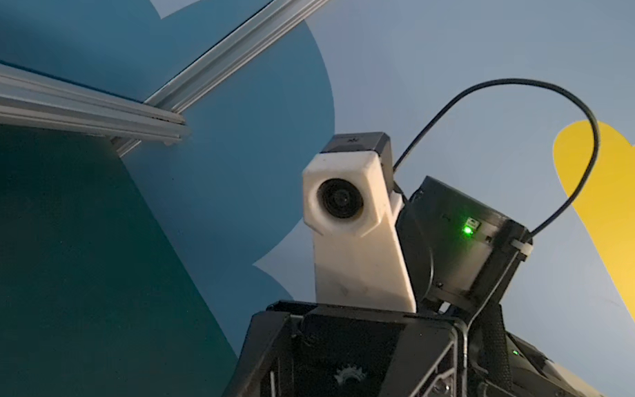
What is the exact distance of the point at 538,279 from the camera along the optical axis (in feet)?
2.252

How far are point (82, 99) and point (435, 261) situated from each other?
0.344 m

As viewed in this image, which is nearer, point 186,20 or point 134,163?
point 186,20

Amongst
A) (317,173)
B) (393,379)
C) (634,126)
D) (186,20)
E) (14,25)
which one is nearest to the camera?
(393,379)

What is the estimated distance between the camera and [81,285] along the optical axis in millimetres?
422

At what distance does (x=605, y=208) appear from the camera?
2.211ft

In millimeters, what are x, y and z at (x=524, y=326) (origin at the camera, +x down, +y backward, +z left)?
(173, -693, -292)

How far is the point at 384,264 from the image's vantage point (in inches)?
8.34

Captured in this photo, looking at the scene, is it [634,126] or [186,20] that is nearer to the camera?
[186,20]

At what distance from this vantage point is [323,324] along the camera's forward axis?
0.217 m

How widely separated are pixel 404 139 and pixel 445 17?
0.162m

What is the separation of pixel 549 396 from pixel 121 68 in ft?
1.687

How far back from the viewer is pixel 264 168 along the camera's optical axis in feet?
2.278

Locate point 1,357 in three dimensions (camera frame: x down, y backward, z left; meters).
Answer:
(0.105, -0.302, 0.224)

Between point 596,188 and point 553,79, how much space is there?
15.0 cm

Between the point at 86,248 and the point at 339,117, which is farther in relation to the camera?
the point at 339,117

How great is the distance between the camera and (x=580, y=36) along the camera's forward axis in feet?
2.159

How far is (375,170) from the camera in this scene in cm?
19.8

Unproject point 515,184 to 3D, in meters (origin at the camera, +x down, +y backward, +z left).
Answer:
(-0.015, -0.678, -0.271)

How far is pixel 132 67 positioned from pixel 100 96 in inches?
4.21

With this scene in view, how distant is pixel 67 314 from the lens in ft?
1.261

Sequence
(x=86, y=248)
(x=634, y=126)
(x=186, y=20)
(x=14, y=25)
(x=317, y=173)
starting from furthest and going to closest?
1. (x=634, y=126)
2. (x=186, y=20)
3. (x=86, y=248)
4. (x=14, y=25)
5. (x=317, y=173)

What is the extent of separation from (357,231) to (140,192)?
1.677ft
